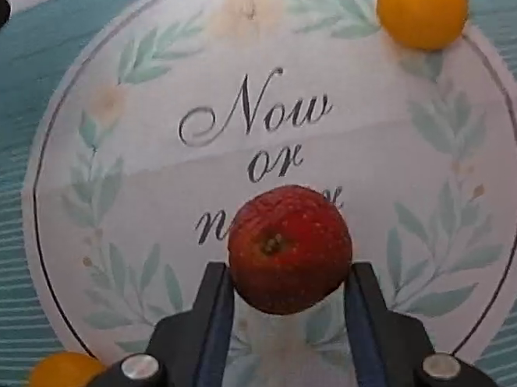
The true width of the red fruit @ <288, 236> is thirty millimetres.
The distance between the lens and the red fruit @ <288, 236> is one hundred nine millimetres.
The distance from the camera to the small orange fruit @ <423, 4> comes out to one hundred fifty-eight millimetres.
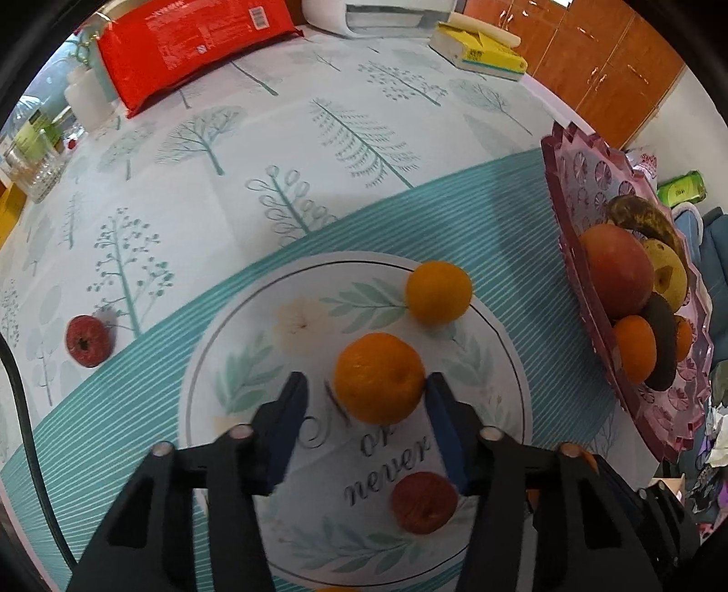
The true width of the big orange @ <380, 373> is thirty-seven millimetres.
The distance between the lens and the pink scalloped bowl @ <577, 179> is one hundred sixty-three millimetres.
The distance from the camera to the big orange @ <380, 373> comes out to one hundred six millimetres.
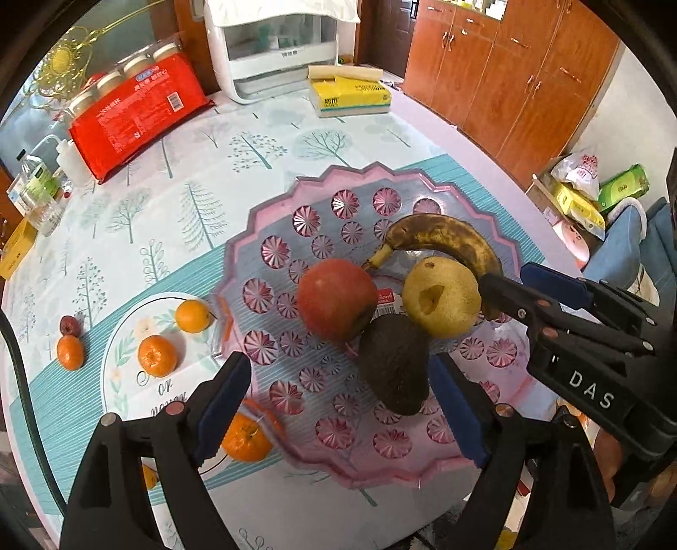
The true width of the small red fruit @ <337, 296> is sixty-one millimetres.
The distance between the lens and the brown-spotted banana @ <449, 235> is two hundred fourteen millimetres.
The distance from the camera to the pink scalloped tray @ <339, 430> comes out to one hundred sixty-four millimetres.
